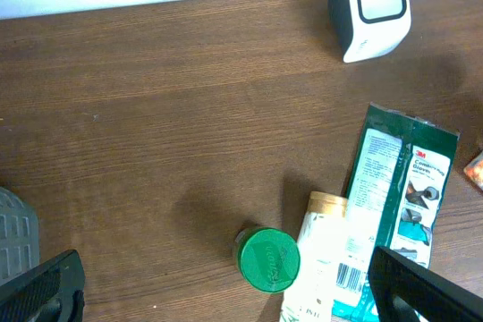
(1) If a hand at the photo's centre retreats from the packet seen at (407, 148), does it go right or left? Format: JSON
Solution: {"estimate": "left"}
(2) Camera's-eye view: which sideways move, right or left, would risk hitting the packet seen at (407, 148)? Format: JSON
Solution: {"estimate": "right"}
